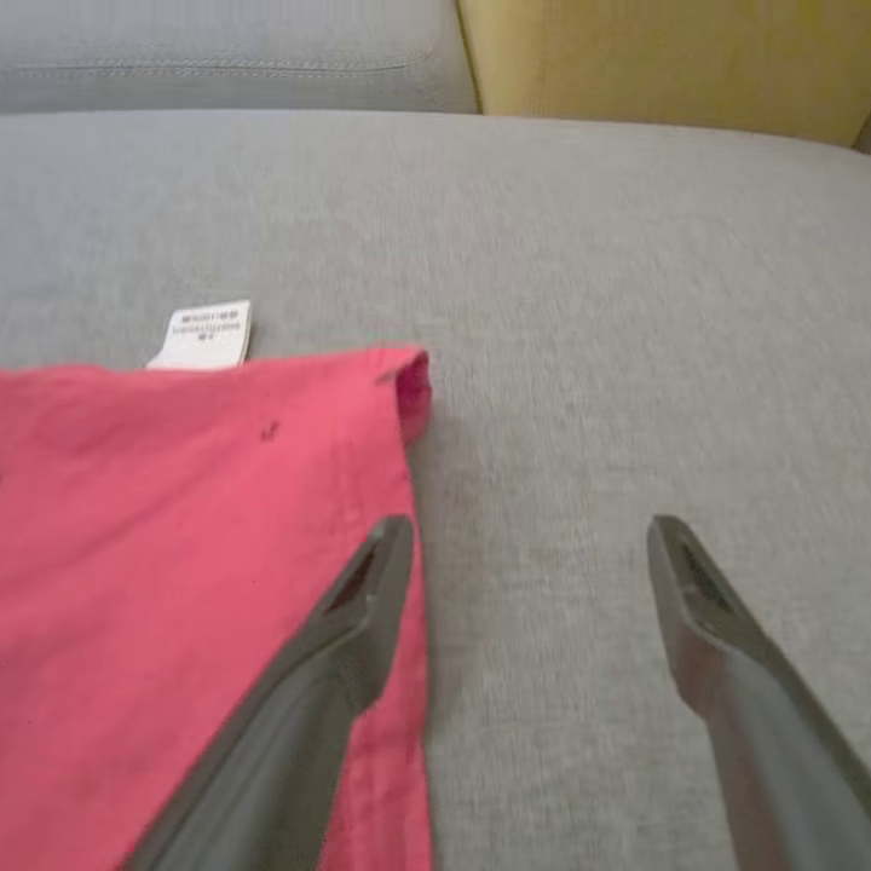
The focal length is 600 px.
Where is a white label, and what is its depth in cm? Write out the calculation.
Position in the image: (205, 333)
Edges: (166, 334), (251, 334)
Apparent size = 251 - 166 = 85 px
True size: about 2.7 cm
Depth = focal length * true size / apparent size = 600 * 2.7 / 85 = 19.1 cm
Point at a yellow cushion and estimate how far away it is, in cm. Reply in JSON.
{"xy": [679, 59], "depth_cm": 42.0}
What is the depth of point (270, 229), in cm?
22.8
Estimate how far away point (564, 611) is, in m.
0.156
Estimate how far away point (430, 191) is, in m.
0.259
